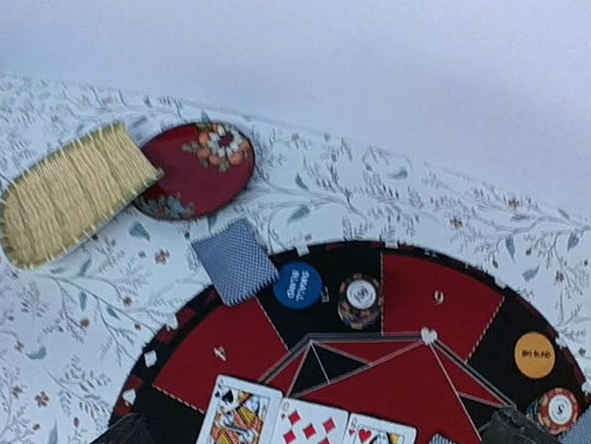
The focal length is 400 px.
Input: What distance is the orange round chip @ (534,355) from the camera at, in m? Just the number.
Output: 0.334
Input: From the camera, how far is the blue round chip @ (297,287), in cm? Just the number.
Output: 38.1
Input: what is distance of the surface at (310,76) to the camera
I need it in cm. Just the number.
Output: 44.6
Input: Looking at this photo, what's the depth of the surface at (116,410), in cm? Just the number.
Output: 31.4
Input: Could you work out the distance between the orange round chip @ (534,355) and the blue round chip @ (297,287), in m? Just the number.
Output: 0.251
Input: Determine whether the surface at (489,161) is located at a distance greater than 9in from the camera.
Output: Yep.
